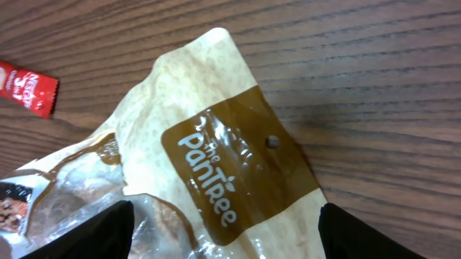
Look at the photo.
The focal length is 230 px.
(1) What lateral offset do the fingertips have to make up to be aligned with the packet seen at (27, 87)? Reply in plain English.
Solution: The TCP must translate sideways to align with the packet seen at (27, 87), by 16.3cm left.
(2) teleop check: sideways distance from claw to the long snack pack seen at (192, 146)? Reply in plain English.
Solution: The horizontal offset in the image from the tool tip to the long snack pack seen at (192, 146) is 2.0cm left.
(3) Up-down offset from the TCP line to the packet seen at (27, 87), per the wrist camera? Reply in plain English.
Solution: For the arm to point straight at the packet seen at (27, 87), its up/down shift in the gripper's own frame is 2.4cm up.
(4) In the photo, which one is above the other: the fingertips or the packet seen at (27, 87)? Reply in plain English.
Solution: The packet seen at (27, 87) appears above the fingertips in the photo.
